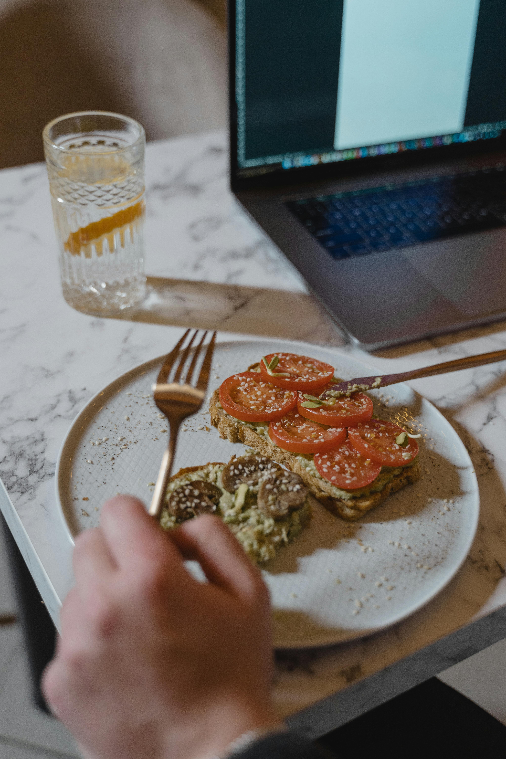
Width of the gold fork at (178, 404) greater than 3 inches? no
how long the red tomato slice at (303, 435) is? 1.8 inches
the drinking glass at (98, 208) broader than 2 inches yes
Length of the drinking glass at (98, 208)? 5.6 inches
